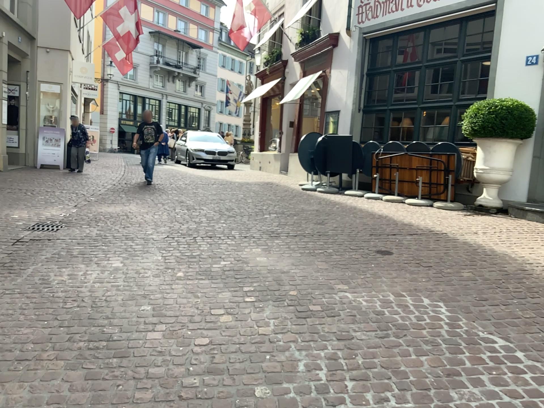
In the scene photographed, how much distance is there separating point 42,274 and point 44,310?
0.79 meters

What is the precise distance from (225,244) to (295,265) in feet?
3.19

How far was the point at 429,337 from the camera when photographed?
2760 mm

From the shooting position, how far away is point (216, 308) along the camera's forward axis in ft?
10.4

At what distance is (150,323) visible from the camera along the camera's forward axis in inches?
115

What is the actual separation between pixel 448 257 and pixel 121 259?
124 inches

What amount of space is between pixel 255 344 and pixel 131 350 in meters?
0.70

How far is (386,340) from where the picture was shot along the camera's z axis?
273 cm

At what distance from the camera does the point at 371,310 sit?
315cm

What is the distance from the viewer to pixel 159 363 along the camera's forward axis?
2457mm

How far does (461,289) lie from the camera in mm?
3580

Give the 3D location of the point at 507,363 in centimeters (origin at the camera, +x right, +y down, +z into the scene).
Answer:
(131, 87, 248)

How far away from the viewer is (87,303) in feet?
10.5

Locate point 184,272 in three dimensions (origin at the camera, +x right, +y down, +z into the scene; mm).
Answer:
(-708, 580, 3896)

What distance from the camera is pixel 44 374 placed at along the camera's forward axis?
234cm

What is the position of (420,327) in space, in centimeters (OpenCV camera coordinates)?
(97, 78, 290)

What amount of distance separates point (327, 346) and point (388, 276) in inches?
56.1
